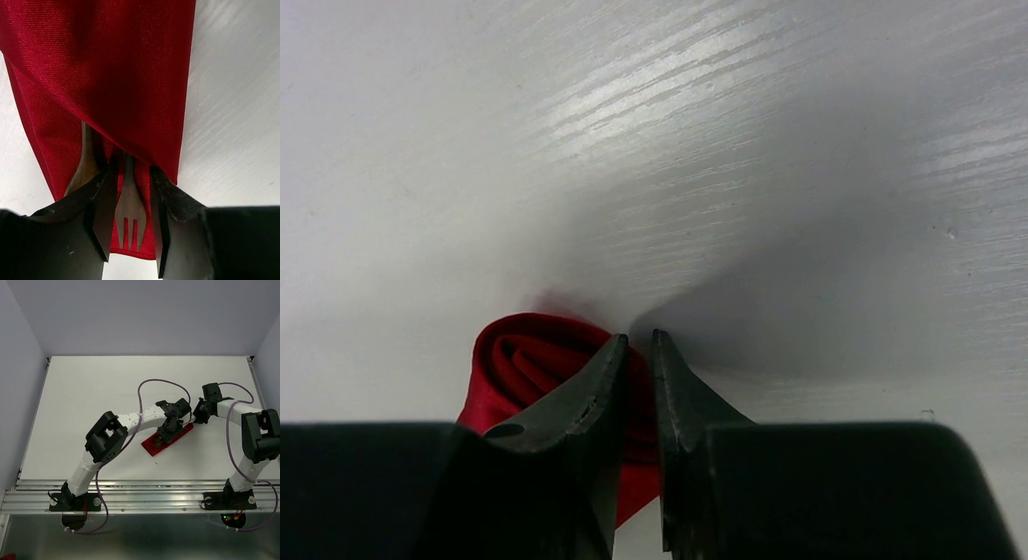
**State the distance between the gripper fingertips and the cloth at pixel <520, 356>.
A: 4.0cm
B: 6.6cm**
A

